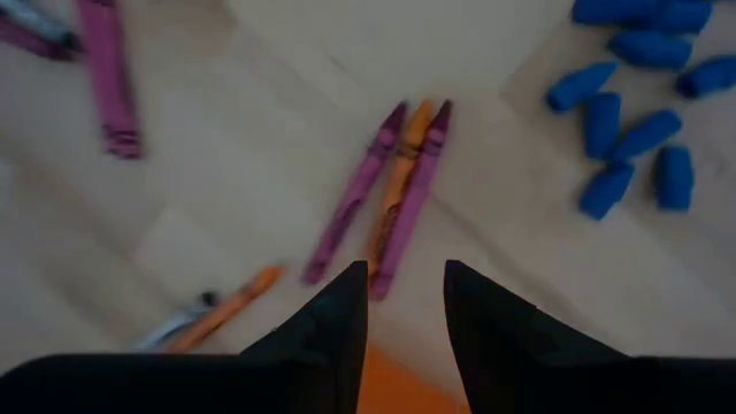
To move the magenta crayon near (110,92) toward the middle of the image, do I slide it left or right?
right
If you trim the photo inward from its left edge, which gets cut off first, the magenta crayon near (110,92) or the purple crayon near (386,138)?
the magenta crayon
